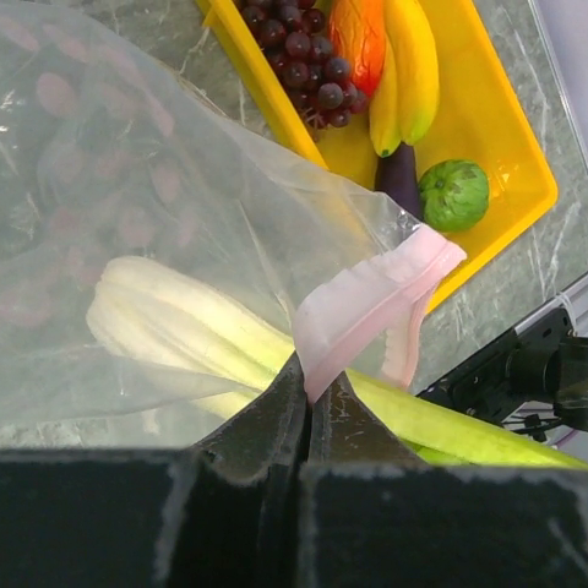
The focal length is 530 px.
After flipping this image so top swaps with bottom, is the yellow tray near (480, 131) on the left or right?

right

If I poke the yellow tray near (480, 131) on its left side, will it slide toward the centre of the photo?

no

